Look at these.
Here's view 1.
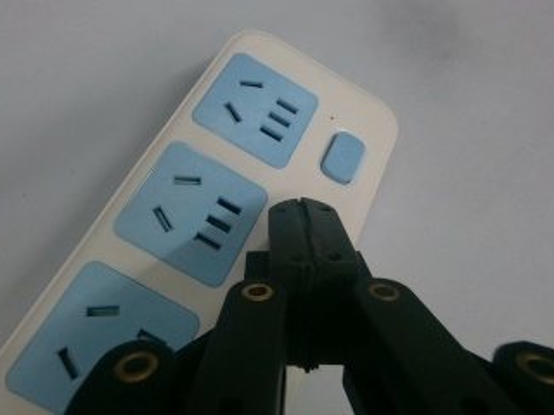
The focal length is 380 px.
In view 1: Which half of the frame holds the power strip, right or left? Left.
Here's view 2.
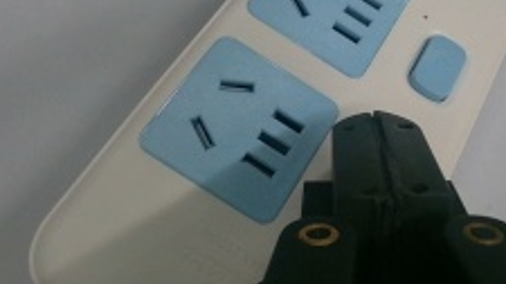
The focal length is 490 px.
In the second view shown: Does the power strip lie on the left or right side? Right.
